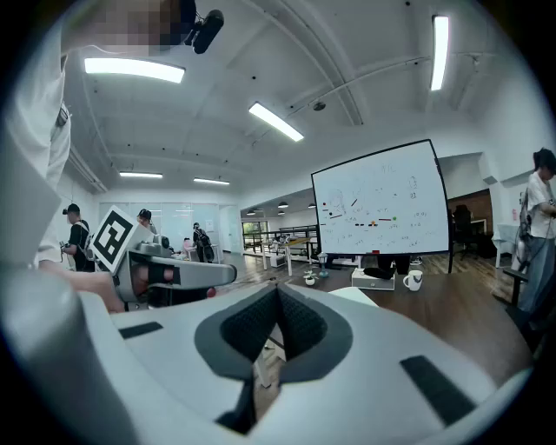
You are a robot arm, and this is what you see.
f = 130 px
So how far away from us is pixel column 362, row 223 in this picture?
Depth: 1.042 m.
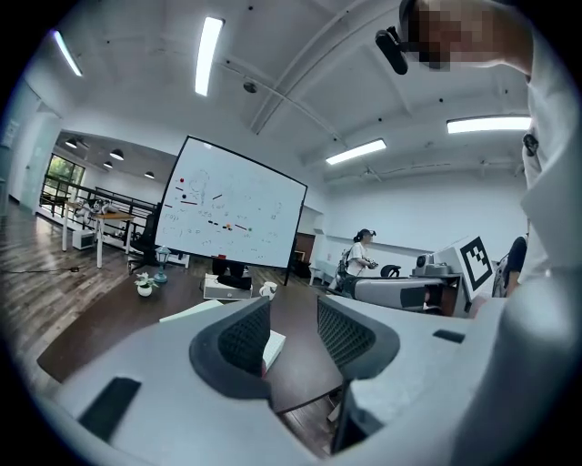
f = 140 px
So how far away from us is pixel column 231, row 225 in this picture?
Depth: 1.051 m.
